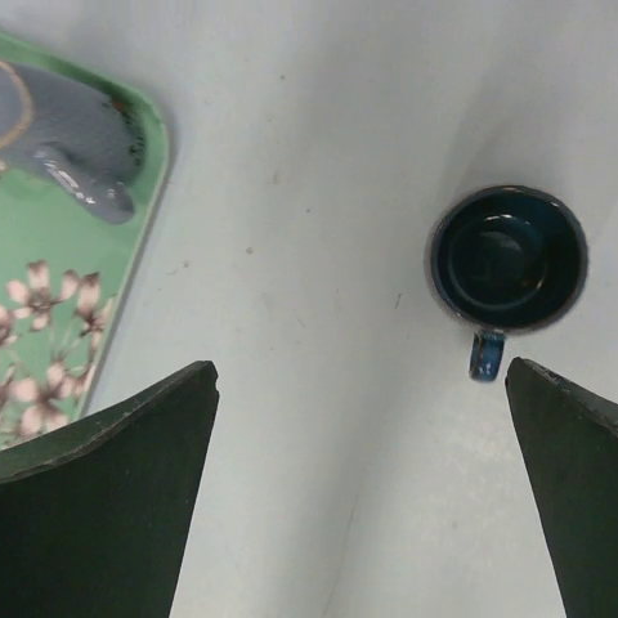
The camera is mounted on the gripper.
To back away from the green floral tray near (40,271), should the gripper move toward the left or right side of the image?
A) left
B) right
B
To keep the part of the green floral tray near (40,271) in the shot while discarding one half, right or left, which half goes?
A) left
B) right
B
